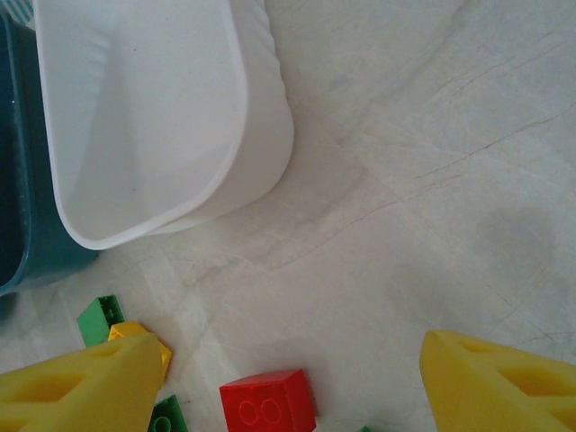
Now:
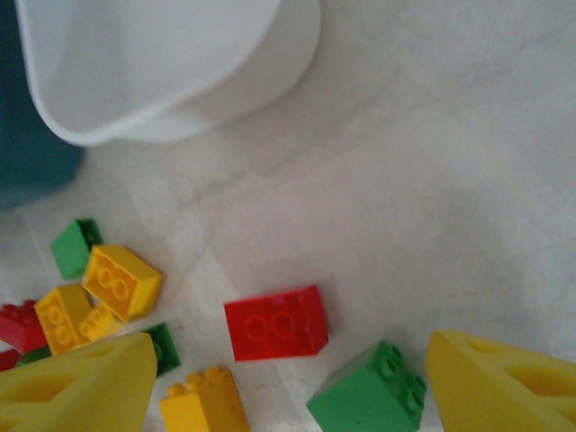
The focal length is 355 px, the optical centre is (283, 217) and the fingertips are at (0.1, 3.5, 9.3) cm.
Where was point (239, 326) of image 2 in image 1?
[233, 409]
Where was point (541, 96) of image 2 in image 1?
[492, 199]
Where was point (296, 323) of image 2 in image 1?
[282, 410]
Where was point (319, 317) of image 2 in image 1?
[304, 403]
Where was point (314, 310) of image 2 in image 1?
[298, 398]
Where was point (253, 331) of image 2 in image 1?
[245, 415]
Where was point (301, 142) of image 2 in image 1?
[284, 233]
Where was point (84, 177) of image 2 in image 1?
[106, 257]
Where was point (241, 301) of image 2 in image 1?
[234, 386]
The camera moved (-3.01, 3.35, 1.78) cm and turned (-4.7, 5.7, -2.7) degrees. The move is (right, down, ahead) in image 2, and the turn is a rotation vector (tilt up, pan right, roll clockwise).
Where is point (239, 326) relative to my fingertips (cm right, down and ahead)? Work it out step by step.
Match in image 1: (233, 409)
Lens distortion: small
Corrected for the turn = (233, 409) rotated by (4.7, -5.7, 2.7) degrees = (191, 373)
Shift in x = 191 - 239 = -48 px
Pixels from centre = 191 - 283 = -92 px
Depth = (focal length * move right - pixels from centre * move ahead) / shift = (355 * (-3.01) - (-92) * 1.78) / (-48) = (-1068.55 - (-163.76)) / (-48) = -904.79 / (-48) = 18.8 cm
Right of the camera = (x - centre x) * depth / focal length = (239 - 283) * 18.8 / 355 = -2.3 cm
Down from the camera = (y - centre y) * depth / focal length = (326 - 217) * 18.8 / 355 = 5.8 cm
From the fingertips = (right, down, depth) - fingertips = (-2.3, 5.8, 18.8) - (0.1, 3.5, 9.3) = (-2.4, 2.3, 9.5) cm
If I closed now, would that point be between the fingertips? no
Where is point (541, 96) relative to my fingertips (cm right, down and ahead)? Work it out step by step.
Match in image 1: (492, 199)
Lens distortion: small
Corrected for the turn = (492, 199) rotated by (4.7, -5.7, 2.7) degrees = (449, 180)
Shift in x = 449 - 541 = -92 px
Pixels from centre = 449 - 283 = 166 px
Depth = (focal length * move right - pixels from centre * move ahead) / shift = (355 * (-3.01) - 166 * 1.78) / (-92) = (-1068.55 - 295.48) / (-92) = -1364.03 / (-92) = 14.8 cm
Right of the camera: about 10.9 cm
Down from the camera: about -5.1 cm
From the fingertips = (right, down, depth) - fingertips = (10.9, -5.1, 14.8) - (0.1, 3.5, 9.3) = (10.8, -8.6, 5.5) cm
If I closed now, would that point be between the fingertips? no
